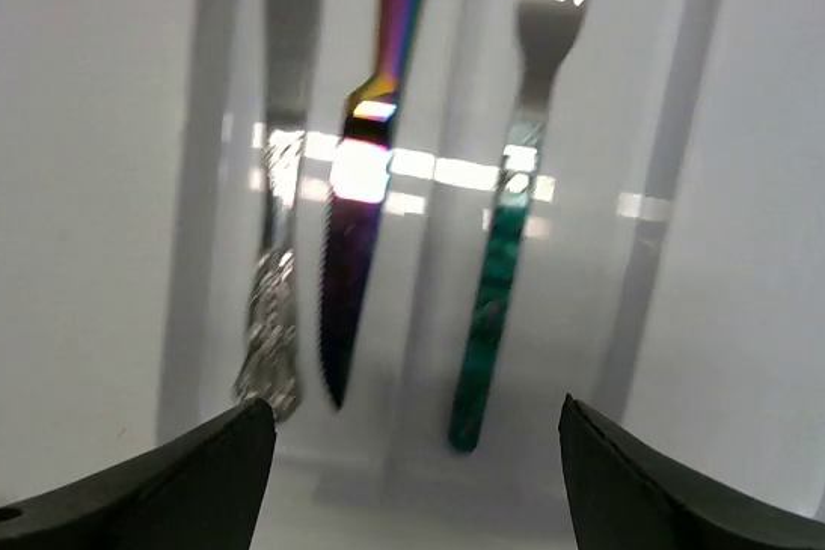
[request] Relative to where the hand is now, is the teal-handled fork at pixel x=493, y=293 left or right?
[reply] right
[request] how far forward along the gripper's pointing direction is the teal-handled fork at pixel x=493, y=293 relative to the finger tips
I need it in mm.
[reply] 80
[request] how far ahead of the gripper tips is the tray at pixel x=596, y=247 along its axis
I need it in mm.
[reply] 91
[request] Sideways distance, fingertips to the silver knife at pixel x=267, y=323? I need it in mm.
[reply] 61 to the left
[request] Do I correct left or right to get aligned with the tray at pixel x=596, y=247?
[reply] right
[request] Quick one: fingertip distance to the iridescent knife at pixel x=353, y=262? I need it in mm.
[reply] 95
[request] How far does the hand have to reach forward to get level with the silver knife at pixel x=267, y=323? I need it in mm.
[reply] 69
